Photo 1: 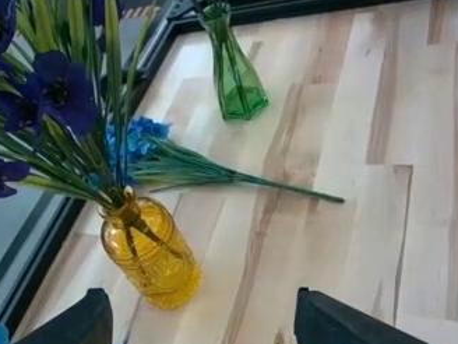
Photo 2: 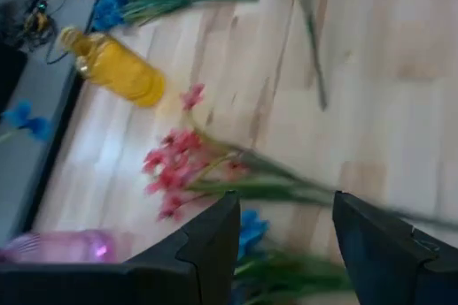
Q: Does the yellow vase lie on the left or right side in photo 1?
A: left
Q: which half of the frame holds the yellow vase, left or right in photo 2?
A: left
